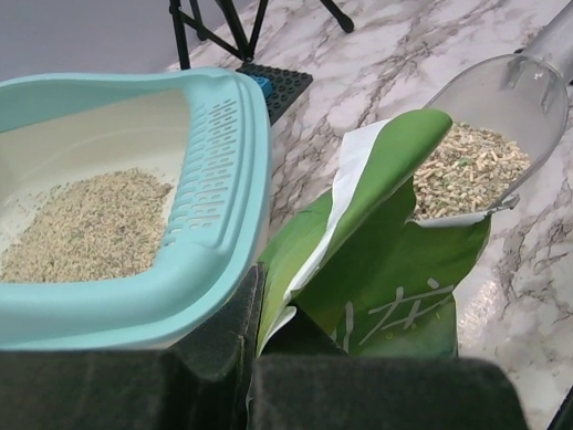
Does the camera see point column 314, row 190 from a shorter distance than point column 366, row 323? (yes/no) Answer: No.
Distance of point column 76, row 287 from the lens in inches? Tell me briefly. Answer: The estimated depth of point column 76, row 287 from the camera is 12.4 in.
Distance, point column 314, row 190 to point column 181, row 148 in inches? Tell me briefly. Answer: distance from point column 314, row 190 to point column 181, row 148 is roughly 7.8 in
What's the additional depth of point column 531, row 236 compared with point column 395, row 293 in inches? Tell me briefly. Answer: Point column 531, row 236 sits deeper in the scene than point column 395, row 293, by 7.5 in.
